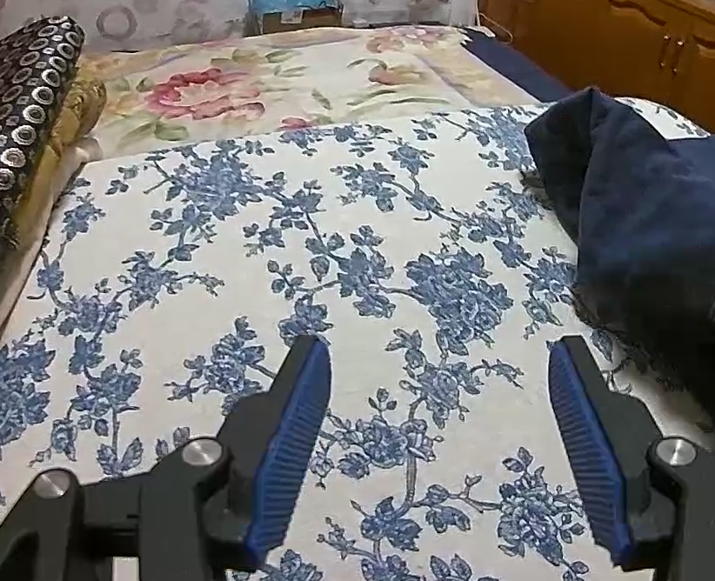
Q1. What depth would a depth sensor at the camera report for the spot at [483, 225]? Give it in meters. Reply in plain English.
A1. Roughly 0.304m from the viewpoint.

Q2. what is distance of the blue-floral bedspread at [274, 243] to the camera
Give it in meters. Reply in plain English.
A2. It's roughly 0.289m from the lens.

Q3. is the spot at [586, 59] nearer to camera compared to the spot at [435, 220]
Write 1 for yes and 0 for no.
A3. 0

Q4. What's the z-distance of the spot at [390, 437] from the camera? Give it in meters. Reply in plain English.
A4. About 0.202m from the camera.

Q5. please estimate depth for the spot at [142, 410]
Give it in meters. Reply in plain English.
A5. Approximately 0.209m.

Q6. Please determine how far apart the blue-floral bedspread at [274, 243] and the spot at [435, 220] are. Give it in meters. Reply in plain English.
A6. Approximately 0.093m.

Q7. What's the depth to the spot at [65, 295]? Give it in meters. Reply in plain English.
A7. Around 0.256m.

